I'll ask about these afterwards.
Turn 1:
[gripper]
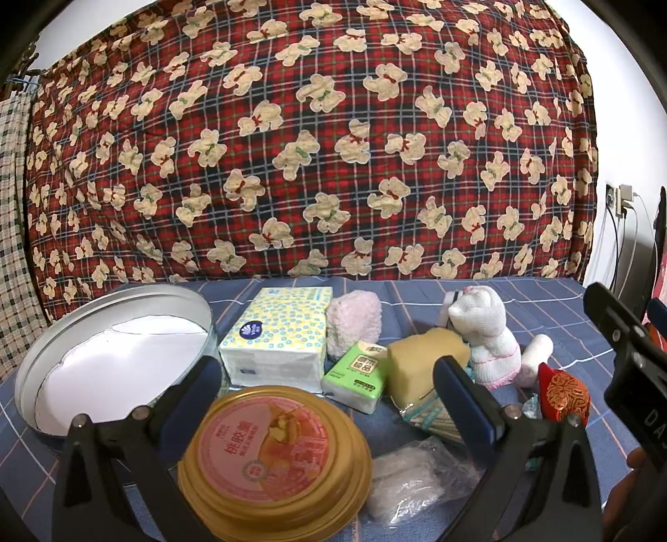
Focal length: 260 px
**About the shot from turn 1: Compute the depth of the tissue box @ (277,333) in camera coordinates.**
The camera is 22.1 centimeters from the tissue box @ (277,333).

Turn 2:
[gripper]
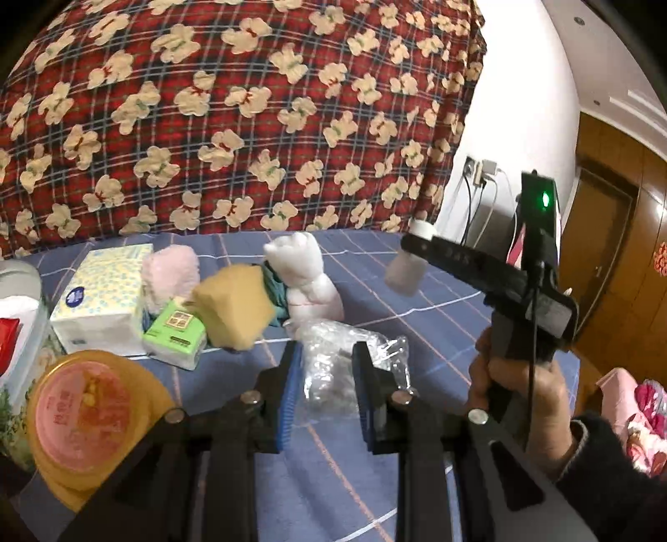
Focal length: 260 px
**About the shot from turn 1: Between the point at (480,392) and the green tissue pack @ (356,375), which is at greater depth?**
Farther: the green tissue pack @ (356,375)

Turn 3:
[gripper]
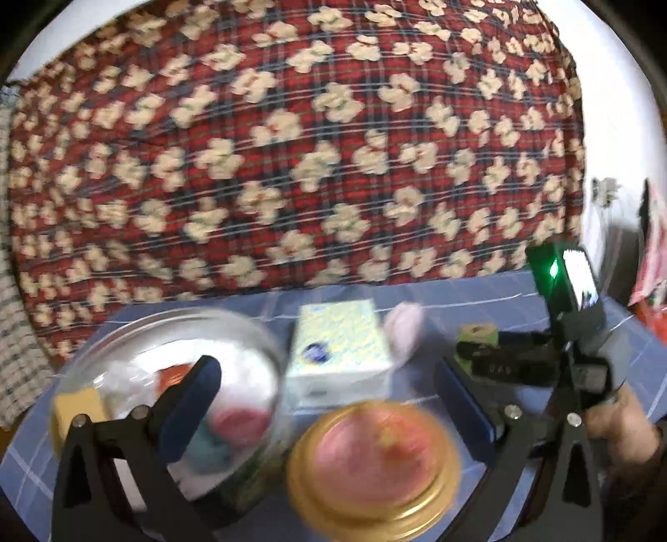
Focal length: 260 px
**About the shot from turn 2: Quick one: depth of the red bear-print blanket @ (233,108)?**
31.7 centimeters from the camera.

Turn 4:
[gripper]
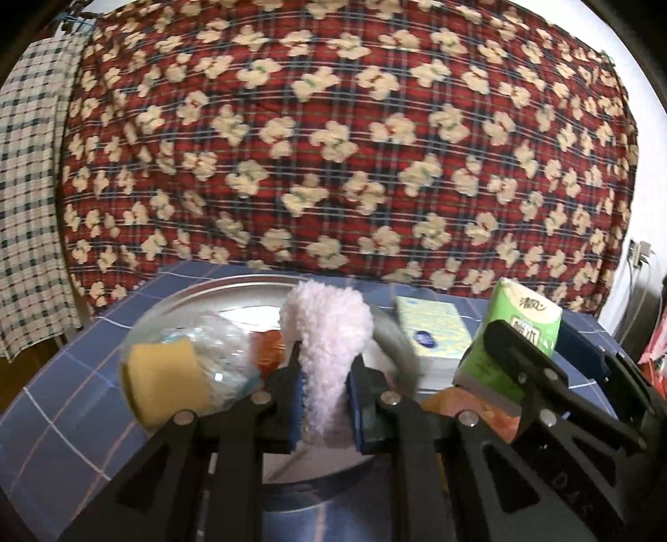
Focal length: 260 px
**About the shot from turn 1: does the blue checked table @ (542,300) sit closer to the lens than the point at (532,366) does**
no

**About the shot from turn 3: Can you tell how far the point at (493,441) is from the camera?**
Estimated at 5.5 centimeters.

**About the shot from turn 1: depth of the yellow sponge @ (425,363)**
18.7 centimeters from the camera.

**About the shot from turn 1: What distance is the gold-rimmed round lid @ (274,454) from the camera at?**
I'd estimate 11.3 centimeters.

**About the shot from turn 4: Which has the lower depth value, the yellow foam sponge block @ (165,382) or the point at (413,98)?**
The yellow foam sponge block @ (165,382) is the nearer one.

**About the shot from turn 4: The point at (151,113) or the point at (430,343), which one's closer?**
Should be the point at (430,343).

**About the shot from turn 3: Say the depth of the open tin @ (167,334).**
It's about 29.9 centimeters away.

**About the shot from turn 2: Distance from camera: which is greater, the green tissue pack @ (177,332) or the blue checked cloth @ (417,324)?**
The blue checked cloth, I'd say.

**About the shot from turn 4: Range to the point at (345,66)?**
32.1 centimeters from the camera.

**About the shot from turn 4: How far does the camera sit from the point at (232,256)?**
Its depth is about 51.7 centimeters.

